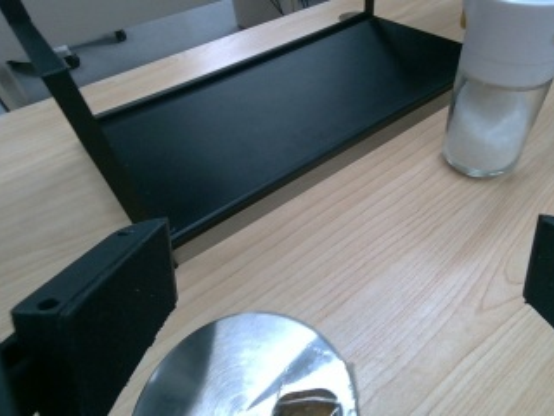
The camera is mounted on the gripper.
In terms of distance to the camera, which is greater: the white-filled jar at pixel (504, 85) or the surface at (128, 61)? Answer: surface at (128, 61)
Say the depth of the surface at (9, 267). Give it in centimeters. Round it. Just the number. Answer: 27
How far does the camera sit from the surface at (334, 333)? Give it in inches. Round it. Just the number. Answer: 8
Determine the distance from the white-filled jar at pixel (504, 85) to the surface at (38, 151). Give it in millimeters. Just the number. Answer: 384
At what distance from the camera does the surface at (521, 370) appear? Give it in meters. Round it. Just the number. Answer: 0.16
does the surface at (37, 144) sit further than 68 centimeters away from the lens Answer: no
